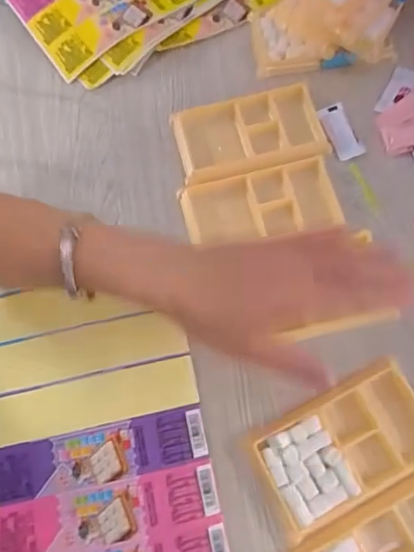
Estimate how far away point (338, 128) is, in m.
0.403
